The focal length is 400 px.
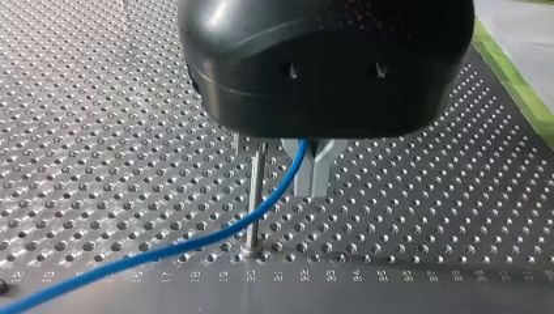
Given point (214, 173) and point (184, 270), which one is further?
point (214, 173)

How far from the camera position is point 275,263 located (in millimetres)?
300

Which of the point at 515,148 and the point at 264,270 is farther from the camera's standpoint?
the point at 515,148

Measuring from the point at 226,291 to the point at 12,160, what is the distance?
23.2cm

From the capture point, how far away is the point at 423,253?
0.321 metres

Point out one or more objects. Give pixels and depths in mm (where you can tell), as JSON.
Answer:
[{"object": "blue cable", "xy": [195, 244]}, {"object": "thin metal post", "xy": [256, 196], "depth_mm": 263}]

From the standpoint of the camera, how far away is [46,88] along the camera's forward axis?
0.430 meters

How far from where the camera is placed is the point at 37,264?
28.1 cm

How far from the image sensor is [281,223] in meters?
0.328

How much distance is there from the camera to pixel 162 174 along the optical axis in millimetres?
362

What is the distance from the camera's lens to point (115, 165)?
0.357 m

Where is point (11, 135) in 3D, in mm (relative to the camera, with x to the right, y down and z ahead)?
(-252, -32, 371)

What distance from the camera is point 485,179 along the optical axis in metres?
0.392

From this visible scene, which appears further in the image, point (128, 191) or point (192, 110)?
point (192, 110)

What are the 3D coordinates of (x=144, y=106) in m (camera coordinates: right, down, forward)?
(-0.146, -0.067, 0.423)

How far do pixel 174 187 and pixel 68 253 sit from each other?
94 mm

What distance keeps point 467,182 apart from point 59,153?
15.07 inches

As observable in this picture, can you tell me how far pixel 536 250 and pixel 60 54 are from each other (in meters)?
0.544
